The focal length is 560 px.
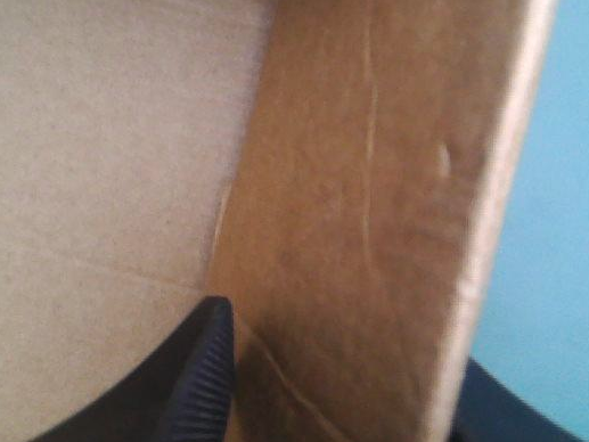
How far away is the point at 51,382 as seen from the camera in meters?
0.17

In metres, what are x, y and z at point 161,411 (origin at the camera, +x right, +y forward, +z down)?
(-0.018, 0.078, 0.025)

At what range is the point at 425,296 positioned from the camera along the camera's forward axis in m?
0.07

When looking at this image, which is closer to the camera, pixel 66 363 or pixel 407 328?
pixel 407 328

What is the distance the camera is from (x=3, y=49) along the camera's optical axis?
0.17m

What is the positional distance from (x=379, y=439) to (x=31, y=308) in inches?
5.12

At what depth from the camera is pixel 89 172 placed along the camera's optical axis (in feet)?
0.55

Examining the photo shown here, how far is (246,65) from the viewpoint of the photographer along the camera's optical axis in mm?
162

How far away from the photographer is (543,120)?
0.529 ft

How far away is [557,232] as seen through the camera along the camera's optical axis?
0.17 metres

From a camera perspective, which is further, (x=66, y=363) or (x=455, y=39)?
(x=66, y=363)

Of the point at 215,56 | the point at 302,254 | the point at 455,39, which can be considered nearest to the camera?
the point at 455,39

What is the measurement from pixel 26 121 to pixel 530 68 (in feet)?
0.49

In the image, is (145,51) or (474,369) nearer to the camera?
(474,369)

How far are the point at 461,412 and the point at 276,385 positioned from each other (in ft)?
0.14

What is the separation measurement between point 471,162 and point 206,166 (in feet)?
0.36

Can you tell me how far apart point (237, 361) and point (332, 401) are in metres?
0.04

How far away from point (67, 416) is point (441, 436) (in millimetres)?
139

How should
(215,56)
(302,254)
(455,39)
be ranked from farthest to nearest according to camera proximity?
(215,56) → (302,254) → (455,39)

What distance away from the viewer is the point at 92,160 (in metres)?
0.17

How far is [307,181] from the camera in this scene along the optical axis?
11.2cm

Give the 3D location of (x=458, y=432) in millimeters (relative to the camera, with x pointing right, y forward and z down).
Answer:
(21, 74, 27)

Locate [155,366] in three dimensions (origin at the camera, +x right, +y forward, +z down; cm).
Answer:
(-2.2, 9.1, 2.3)
